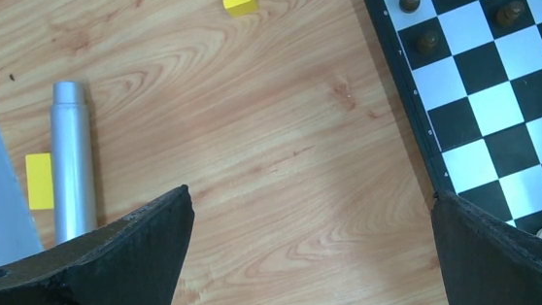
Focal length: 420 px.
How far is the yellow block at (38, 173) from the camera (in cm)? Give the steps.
Physical size ≈ 5.0 cm
Endpoints: (37, 153), (42, 208)
Size in pixels = √((42 − 37)² + (208 − 153)²) = 55 px
Distance from the camera = focal length × physical size ÷ size in pixels = 420 × 5.0 ÷ 55 = 38.2 cm
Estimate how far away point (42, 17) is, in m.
0.400
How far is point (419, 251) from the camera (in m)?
0.370
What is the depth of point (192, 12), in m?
0.387
